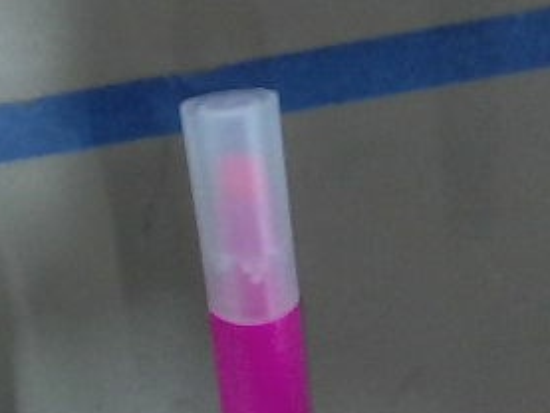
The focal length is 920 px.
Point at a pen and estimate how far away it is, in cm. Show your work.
Position in the image: (233, 130)
Edges: (215, 360), (302, 351)
Apparent size = √((302 − 215)² + (360 − 351)²) = 87 px
True size ≈ 1.5 cm
Depth = focal length × true size ÷ apparent size = 920 × 1.5 ÷ 87 = 15.9 cm
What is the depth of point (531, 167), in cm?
15.8
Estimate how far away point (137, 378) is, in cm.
16.5
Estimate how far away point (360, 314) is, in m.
0.164
